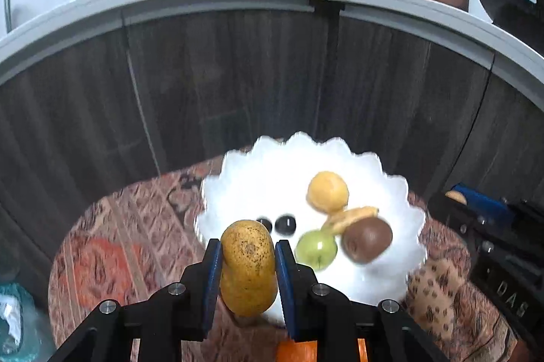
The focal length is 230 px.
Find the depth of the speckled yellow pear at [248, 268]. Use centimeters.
Roughly 10.2 cm.
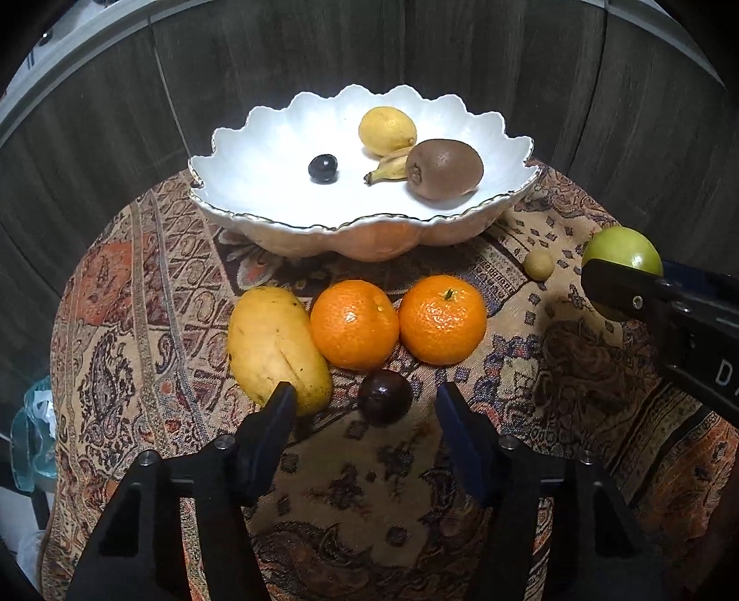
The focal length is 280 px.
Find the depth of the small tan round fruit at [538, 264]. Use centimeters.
Roughly 16.9 cm.
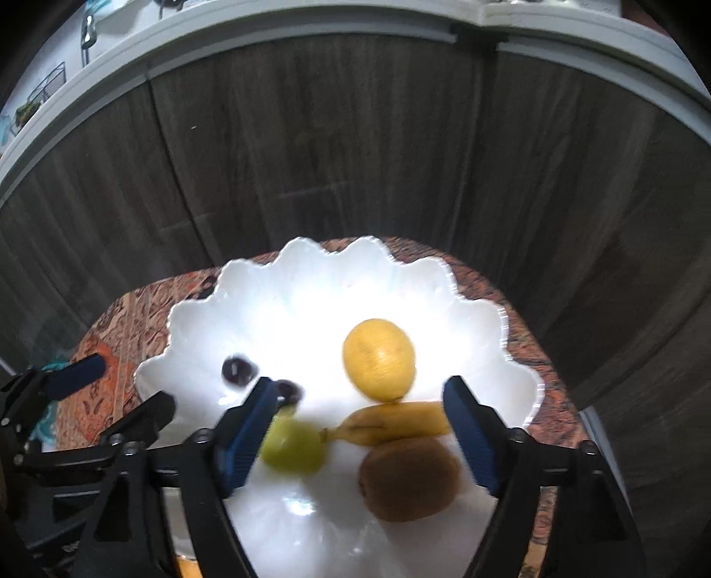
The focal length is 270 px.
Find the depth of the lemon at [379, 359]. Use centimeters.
Roughly 17.8 cm.
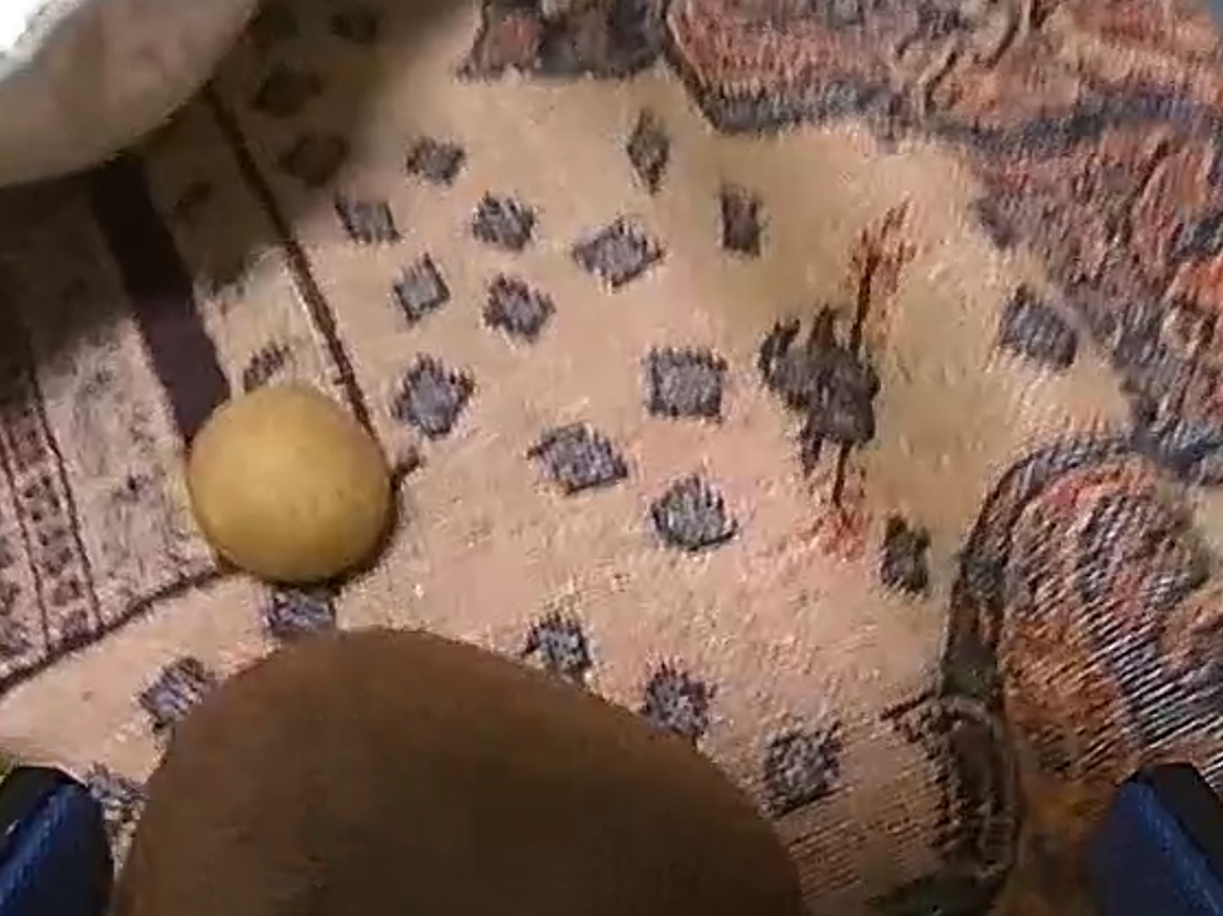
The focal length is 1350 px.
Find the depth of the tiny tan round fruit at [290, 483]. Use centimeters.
Roughly 14.5 cm.
